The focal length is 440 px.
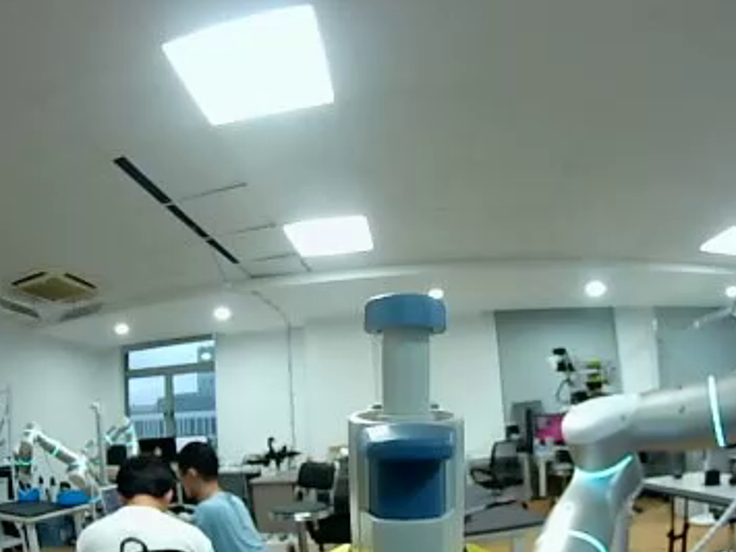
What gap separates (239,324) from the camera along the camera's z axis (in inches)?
207.89

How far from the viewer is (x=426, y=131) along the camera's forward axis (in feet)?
7.286

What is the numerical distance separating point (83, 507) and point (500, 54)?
353.7 centimetres

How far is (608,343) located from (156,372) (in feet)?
20.294

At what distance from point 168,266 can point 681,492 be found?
13.385ft

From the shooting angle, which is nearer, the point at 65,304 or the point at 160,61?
the point at 160,61

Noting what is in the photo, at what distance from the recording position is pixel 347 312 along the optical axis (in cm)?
522.5

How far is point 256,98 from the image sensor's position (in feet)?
5.769

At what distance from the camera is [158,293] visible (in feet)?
13.409

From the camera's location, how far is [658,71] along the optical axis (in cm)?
155.6

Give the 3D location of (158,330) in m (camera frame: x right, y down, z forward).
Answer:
(-2.664, 0.568, 5.134)

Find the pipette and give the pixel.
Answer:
[405,490]

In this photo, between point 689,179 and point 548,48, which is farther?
point 689,179

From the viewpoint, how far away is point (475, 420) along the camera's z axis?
4950 millimetres

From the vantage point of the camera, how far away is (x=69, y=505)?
2.281m

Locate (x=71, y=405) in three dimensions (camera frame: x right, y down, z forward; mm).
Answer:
(-3822, 1368, 4516)

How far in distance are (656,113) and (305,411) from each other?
461.9cm

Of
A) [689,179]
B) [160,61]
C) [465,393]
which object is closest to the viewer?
[160,61]
